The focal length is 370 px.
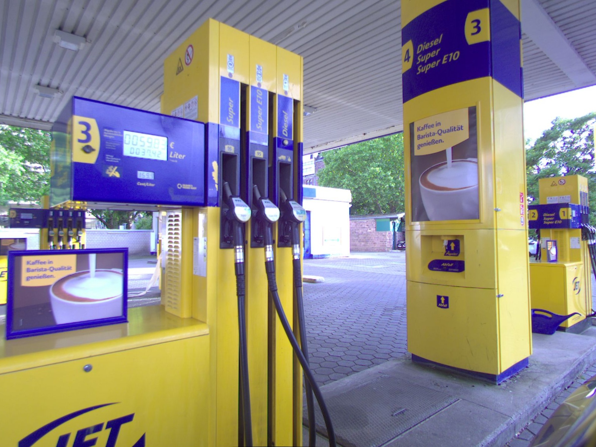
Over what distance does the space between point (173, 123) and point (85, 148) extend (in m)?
0.36

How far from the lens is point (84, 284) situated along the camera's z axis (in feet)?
23.8

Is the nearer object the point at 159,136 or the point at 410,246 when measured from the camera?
the point at 159,136

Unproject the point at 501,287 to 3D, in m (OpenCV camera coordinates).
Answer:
(6.09, 1.86, 11.49)

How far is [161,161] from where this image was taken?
1.27 meters

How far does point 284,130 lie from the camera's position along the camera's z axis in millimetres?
1909

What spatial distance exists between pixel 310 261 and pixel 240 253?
406 centimetres

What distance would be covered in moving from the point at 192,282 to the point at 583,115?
25229 mm

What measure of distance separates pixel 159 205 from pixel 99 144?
0.32 m

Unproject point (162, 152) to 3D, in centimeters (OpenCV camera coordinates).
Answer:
(-48, -24, 129)

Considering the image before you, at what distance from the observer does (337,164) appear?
128 ft

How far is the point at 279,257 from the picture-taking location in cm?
1070

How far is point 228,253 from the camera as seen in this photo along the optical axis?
20.7 m

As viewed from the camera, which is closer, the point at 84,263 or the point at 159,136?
the point at 159,136

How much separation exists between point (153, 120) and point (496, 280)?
1427cm

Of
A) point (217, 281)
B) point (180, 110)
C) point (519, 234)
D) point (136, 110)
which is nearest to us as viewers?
point (136, 110)

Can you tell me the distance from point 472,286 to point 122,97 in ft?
39.0

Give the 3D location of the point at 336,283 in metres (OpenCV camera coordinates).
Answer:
(1.10, 1.69, 10.87)

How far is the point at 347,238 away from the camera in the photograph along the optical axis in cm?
2576

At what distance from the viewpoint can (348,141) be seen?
13.1 metres

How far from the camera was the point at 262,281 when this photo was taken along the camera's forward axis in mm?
10451

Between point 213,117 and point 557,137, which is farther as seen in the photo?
point 557,137

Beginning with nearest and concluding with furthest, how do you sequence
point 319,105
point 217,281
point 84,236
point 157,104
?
point 157,104 → point 319,105 → point 84,236 → point 217,281
